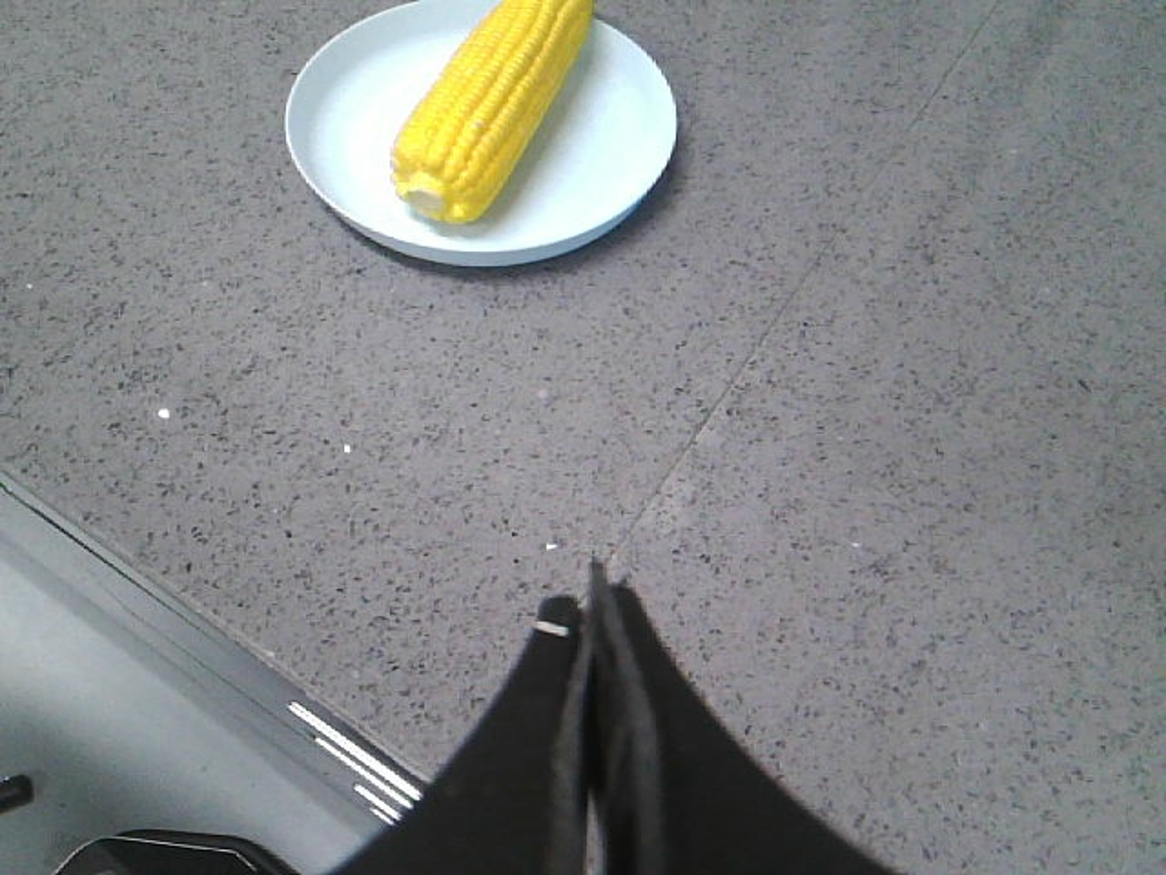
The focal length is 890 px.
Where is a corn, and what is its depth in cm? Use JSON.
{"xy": [463, 141], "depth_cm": 37.8}
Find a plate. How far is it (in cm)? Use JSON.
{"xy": [602, 146], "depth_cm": 44.6}
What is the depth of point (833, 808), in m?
0.286
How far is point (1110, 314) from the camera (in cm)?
40.6
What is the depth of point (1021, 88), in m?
0.494
